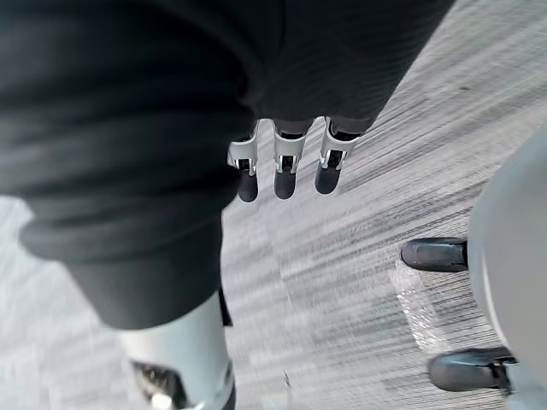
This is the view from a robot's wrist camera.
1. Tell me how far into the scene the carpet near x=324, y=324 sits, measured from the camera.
roughly 63.0 centimetres
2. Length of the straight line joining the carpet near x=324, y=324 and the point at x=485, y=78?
roughly 62.6 centimetres
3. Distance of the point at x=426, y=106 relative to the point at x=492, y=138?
roughly 14.1 centimetres
